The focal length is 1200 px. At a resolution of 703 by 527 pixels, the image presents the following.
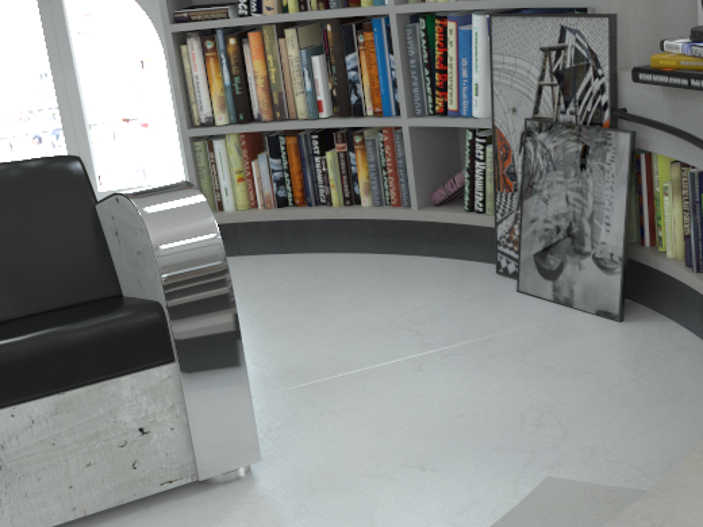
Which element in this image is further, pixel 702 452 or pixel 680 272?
pixel 680 272

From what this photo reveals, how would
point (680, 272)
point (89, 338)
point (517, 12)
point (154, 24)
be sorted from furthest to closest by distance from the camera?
point (154, 24), point (517, 12), point (680, 272), point (89, 338)

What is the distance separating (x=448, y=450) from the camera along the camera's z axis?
273cm

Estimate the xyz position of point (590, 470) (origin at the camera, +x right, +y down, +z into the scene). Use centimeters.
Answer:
(51, 45, 253)

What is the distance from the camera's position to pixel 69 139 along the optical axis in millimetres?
5090

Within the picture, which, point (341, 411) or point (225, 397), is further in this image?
point (341, 411)

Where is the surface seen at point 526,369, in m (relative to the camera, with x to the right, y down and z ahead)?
(0.47, 0.28, 3.16)

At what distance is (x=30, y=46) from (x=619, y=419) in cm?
2714

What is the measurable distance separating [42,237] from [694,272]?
1.69 meters

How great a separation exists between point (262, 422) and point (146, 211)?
0.71m

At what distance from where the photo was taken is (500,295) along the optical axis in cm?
381

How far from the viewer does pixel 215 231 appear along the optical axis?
2.62 meters

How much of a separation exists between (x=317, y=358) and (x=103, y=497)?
0.99 meters

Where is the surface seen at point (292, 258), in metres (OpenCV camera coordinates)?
(-0.22, -0.02, 4.59)

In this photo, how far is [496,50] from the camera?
151 inches

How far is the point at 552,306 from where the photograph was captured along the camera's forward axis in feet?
11.9

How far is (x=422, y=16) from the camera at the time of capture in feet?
13.6

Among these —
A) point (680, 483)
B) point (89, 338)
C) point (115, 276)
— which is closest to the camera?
point (680, 483)

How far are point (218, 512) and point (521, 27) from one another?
74.1 inches

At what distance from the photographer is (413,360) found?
11.0ft

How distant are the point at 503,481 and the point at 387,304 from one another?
1.39m

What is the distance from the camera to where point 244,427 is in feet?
8.84
